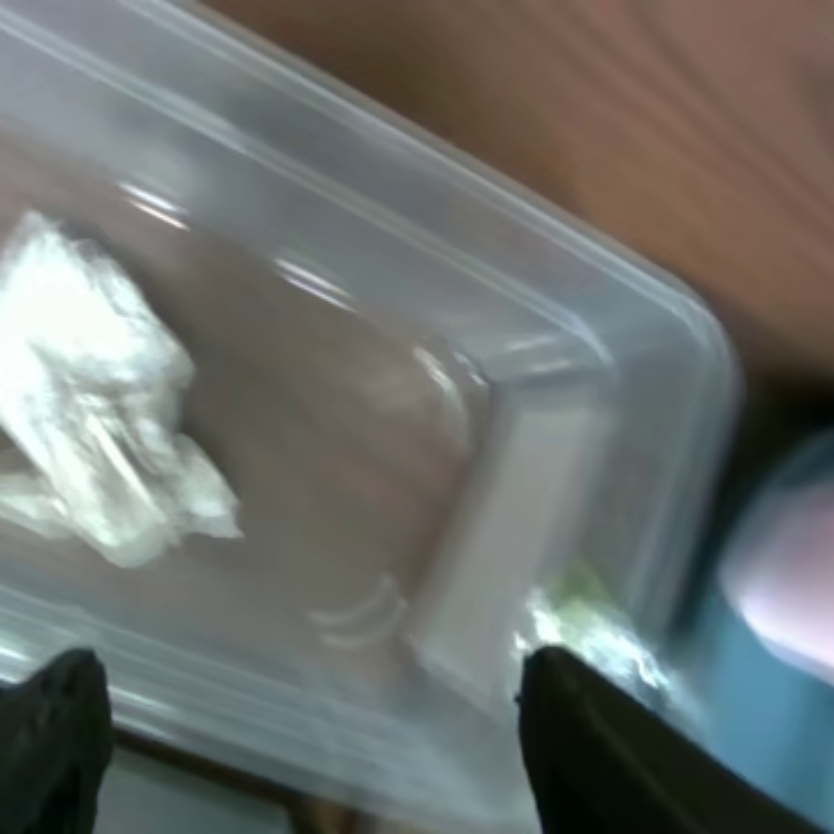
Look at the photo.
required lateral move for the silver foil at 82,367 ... left
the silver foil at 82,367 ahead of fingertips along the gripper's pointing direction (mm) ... 124
